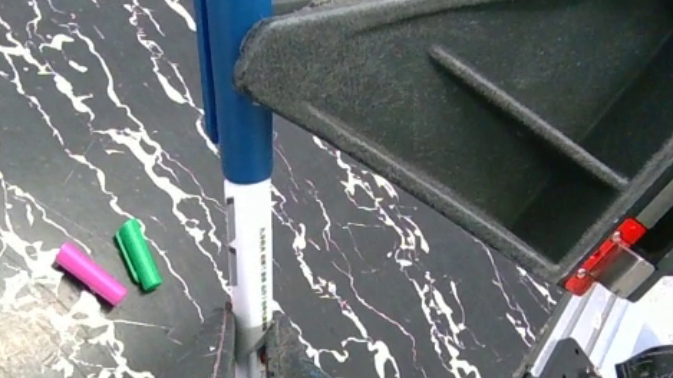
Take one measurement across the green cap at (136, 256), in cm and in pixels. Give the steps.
True size ≈ 4.1 cm
Opposite edges: (124, 225), (150, 290)
Size in pixels = √((150 − 124)² + (290 − 225)²) = 70 px
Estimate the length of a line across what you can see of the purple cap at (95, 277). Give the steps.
True size ≈ 4.1 cm
Opposite edges: (60, 249), (120, 298)
Size in pixels = √((120 − 60)² + (298 − 249)²) = 77 px
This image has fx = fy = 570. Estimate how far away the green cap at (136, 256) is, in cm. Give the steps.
Distance from the camera = focal length × true size ÷ size in pixels = 570 × 4.1 ÷ 70 = 33.4 cm
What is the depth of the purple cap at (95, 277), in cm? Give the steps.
Distance from the camera = focal length × true size ÷ size in pixels = 570 × 4.1 ÷ 77 = 30.4 cm
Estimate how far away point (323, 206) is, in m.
0.428
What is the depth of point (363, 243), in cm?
43.4
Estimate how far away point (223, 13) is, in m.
0.097
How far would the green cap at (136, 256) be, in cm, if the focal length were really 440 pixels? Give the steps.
Distance from the camera = focal length × true size ÷ size in pixels = 440 × 4.1 ÷ 70 = 25.8 cm
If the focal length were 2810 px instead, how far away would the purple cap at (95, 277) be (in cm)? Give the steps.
Distance from the camera = focal length × true size ÷ size in pixels = 2810 × 4.1 ÷ 77 = 149.6 cm
